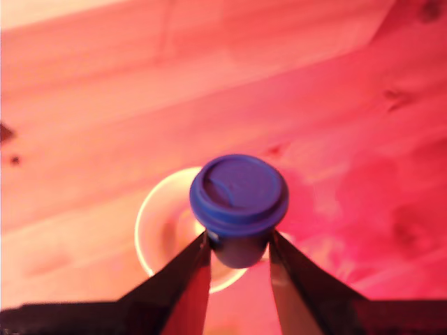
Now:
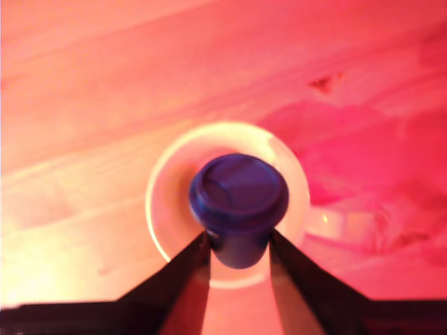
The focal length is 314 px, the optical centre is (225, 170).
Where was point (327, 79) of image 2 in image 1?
[278, 147]
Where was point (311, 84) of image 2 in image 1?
[266, 151]
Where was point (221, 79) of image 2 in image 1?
[198, 149]
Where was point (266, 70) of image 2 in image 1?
[232, 142]
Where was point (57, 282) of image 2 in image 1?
hidden
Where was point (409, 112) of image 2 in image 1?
[345, 168]
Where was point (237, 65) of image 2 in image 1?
[209, 139]
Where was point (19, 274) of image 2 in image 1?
hidden
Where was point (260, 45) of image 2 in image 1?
[227, 124]
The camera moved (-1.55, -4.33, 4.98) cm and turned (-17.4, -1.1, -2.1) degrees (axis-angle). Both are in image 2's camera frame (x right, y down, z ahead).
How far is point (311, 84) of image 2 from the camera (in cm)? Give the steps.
In image 1: (266, 151)
Lens distortion: small
Without the rotation = (266, 151) rotated by (17.4, 1.1, 2.1) degrees = (278, 52)
Shift in x = 278 - 311 = -33 px
Pixels from centre = 278 - 225 = 53 px
Depth = (focal length * move right - pixels from centre * move ahead) / shift = (314 * (-1.55) - 53 * 4.98) / (-33) = (-486.7 - 263.94) / (-33) = -750.64 / (-33) = 22.7 cm
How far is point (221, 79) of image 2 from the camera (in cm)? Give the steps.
In image 1: (198, 149)
Lens distortion: small
Without the rotation = (198, 149) rotated by (17.4, 1.1, 2.1) degrees = (205, 47)
Shift in y = 47 - 79 = -32 px
Pixels from centre = 47 - 170 = -123 px
Depth = (focal length * move down - pixels from centre * move ahead) / shift = (314 * (-4.33) - (-123) * 4.98) / (-32) = (-1359.62 - (-612.54)) / (-32) = -747.08 / (-32) = 23.3 cm
